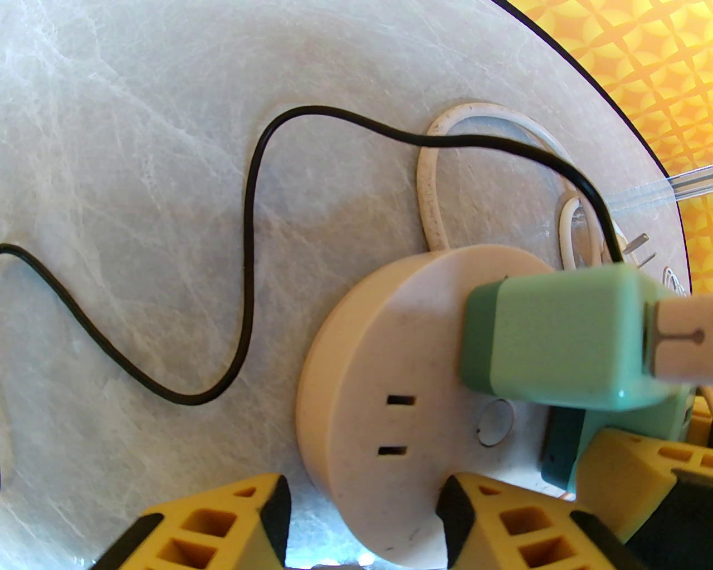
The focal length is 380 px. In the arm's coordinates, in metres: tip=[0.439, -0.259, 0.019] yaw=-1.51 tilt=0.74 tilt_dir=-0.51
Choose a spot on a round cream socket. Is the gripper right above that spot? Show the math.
Round cream socket: at (390, 379)
Spot straight below the gripper: (337, 470)
Gap right in the picture ~ 0.005 m
Gap up in the picture ~ 0.027 m
Picture right, in the arm's axes = (cos(yaw), sin(yaw)) = (cos(-1.51), sin(-1.51)) = (0.061, -0.998)
Picture up, in the arm's axes = (-sin(yaw), cos(yaw)) = (0.998, 0.061)
Move = gap right * picture right + gap up * picture up = 0.005 * (0.061, -0.998) + 0.027 * (0.998, 0.061) = (0.027, -0.003) m
Goal = tip + move = (0.439, -0.259) + (0.027, -0.003) = (0.466, -0.262) m
Length of the move = sqrt(0.027**2 + (-0.003)**2) = 0.027 m
Lined up (within 0.02 m)? 0.027 >= 0.02, so no
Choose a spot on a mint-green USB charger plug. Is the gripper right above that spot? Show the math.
Mint-green USB charger plug: at (557, 340)
Spot straight below the gripper: (337, 470)
Gap right in the picture ~ 0.022 m
Gap up in the picture ~ 0.034 m
Picture right, in the arm's axes = (cos(yaw), sin(yaw)) = (cos(-1.51), sin(-1.51)) = (0.061, -0.998)
Picture up, in the arm's axes = (-sin(yaw), cos(yaw)) = (0.998, 0.061)
Move = gap right * picture right + gap up * picture up = 0.022 * (0.061, -0.998) + 0.034 * (0.998, 0.061) = (0.035, -0.020) m
Goal = tip + move = (0.439, -0.259) + (0.035, -0.020) = (0.474, -0.279) m
Length of the move = sqrt(0.035**2 + (-0.020)**2) = 0.040 m
Lined up (within 0.02 m)? 0.040 >= 0.02, so no
